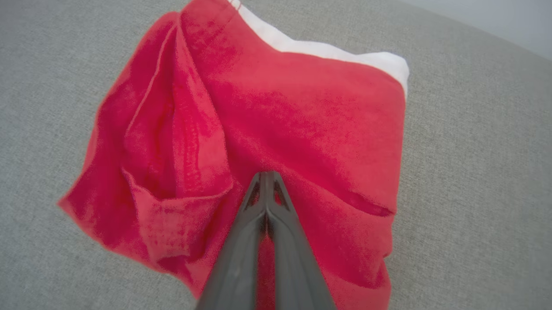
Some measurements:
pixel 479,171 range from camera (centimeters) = 13.6
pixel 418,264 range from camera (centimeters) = 11.8
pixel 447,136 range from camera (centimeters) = 14.5
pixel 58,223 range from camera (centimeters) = 13.4
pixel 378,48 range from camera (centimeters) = 17.5
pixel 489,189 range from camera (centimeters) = 13.2
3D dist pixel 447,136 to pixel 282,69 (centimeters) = 12.1
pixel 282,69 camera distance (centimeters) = 15.1
